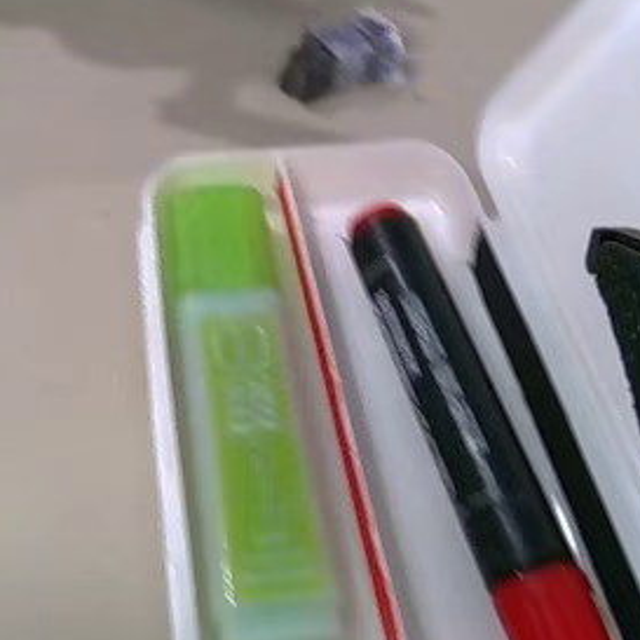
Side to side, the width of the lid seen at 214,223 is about 0.026m.
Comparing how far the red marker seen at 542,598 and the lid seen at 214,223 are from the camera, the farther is the lid.
